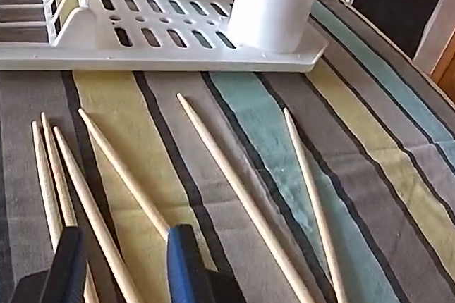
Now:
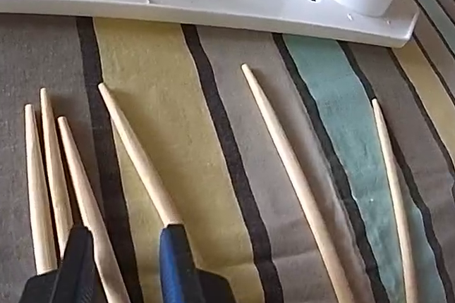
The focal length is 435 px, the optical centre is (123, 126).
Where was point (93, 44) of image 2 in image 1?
[73, 88]
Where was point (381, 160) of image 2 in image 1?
[291, 146]
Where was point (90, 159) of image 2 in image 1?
[76, 151]
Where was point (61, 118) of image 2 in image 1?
[55, 128]
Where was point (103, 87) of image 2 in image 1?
[81, 111]
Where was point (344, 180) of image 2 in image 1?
[258, 158]
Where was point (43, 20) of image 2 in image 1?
[39, 75]
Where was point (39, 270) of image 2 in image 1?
[46, 207]
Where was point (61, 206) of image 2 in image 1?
[58, 172]
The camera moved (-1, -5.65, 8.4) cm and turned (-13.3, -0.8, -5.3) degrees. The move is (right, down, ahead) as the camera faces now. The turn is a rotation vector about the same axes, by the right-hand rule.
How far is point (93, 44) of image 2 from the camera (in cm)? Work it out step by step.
Same point in image 1: (73, 88)
Lens distortion: small
Without the rotation = (73, 88) rotated by (13.3, 0.8, 5.3) degrees = (86, -22)
Shift in y = -22 - 44 = -66 px
Pixels from centre = -22 - 126 = -148 px
Depth = (focal length * move down - pixels from centre * move ahead) / shift = (435 * (-5.65) - (-148) * 8.4) / (-66) = (-2457.75 - (-1243.2)) / (-66) = -1214.55 / (-66) = 18.4 cm
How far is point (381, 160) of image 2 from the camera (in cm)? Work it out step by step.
Same point in image 1: (291, 146)
Lens distortion: too large to triangulate
Depth ~ 18.9 cm
